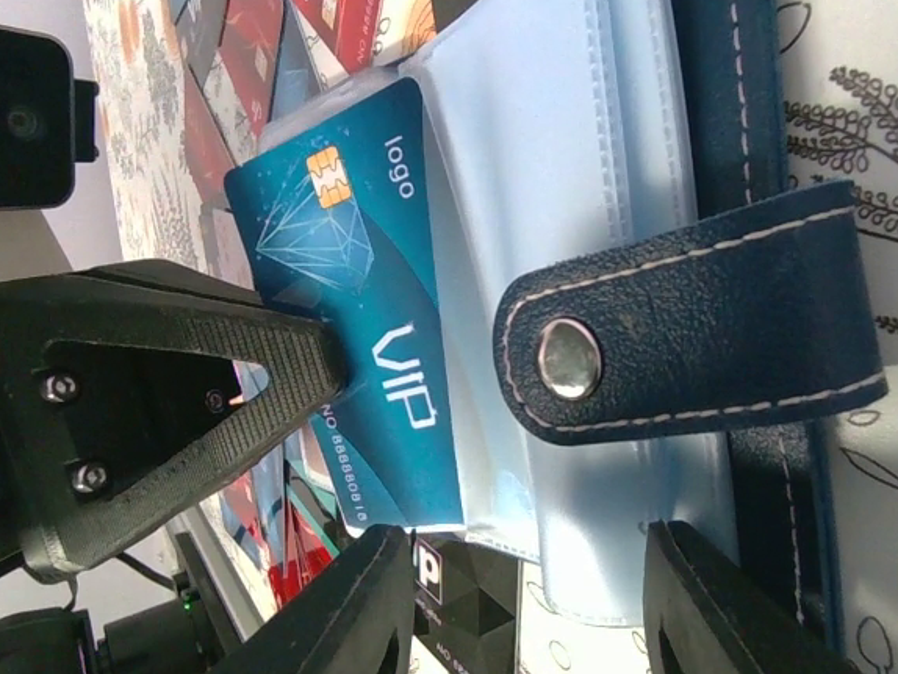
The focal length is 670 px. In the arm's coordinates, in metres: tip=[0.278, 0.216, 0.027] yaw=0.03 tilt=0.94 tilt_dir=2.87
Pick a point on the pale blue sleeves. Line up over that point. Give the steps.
Pale blue sleeves: pixel (563, 207)
Going straight down, the gripper lands at: (588, 537)
Offset right in the image ≈ -0.006 m
Offset up in the image ≈ 0.048 m
Image right, in the arm's axes = (cos(yaw), sin(yaw)) = (cos(0.03), sin(0.03)) = (1.000, 0.030)
Image up, in the arm's axes = (-sin(yaw), cos(yaw)) = (-0.030, 1.000)
Move = offset right · image right + offset up · image up = -0.006 · (1.000, 0.030) + 0.048 · (-0.030, 1.000) = (-0.007, 0.048) m
New position = tip + move = (0.278, 0.216) + (-0.007, 0.048) = (0.271, 0.264) m
Distance to move = √((-0.007)² + 0.048²) = 0.049 m
Lined up before moving (within 0.02 m)? 0.049 ≥ 0.02, so no
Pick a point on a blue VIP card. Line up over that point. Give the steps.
Blue VIP card: pixel (355, 307)
Going straight down, the gripper lands at: (588, 537)
Offset right in the image ≈ -0.058 m
Offset up in the image ≈ 0.029 m
Image right, in the arm's axes = (cos(yaw), sin(yaw)) = (cos(0.03), sin(0.03)) = (1.000, 0.030)
Image up, in the arm's axes = (-sin(yaw), cos(yaw)) = (-0.030, 1.000)
Move = offset right · image right + offset up · image up = -0.058 · (1.000, 0.030) + 0.029 · (-0.030, 1.000) = (-0.059, 0.027) m
New position = tip + move = (0.278, 0.216) + (-0.059, 0.027) = (0.219, 0.243) m
Distance to move = √((-0.059)² + 0.027²) = 0.065 m
Lined up before moving (within 0.02 m)? 0.065 ≥ 0.02, so no
